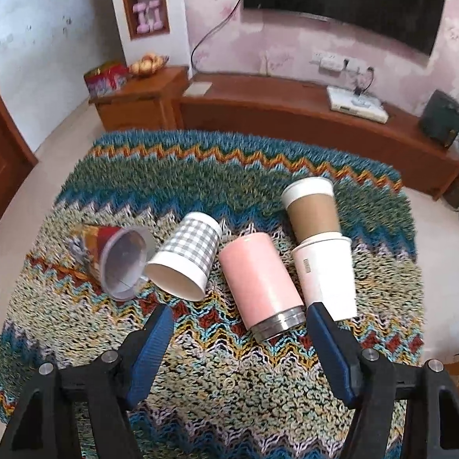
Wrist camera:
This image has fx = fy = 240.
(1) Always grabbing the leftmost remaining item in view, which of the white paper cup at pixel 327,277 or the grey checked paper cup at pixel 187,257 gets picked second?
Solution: The white paper cup.
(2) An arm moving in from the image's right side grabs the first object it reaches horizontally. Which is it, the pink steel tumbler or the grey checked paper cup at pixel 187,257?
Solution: The pink steel tumbler.
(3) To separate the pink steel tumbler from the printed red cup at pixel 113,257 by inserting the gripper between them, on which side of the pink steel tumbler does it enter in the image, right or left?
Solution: Left.
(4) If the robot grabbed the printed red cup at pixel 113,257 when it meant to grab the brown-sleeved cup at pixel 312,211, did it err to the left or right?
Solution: Left.
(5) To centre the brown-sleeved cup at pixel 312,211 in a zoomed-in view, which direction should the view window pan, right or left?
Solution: Right.
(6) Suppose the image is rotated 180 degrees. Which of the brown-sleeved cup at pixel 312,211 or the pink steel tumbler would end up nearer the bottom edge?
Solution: The brown-sleeved cup.
